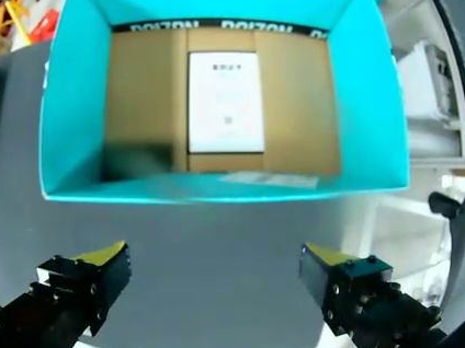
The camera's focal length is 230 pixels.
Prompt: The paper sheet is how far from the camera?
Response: about 34.7cm

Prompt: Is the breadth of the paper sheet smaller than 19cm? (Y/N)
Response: Y

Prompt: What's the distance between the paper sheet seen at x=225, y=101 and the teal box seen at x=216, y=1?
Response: about 15.8cm

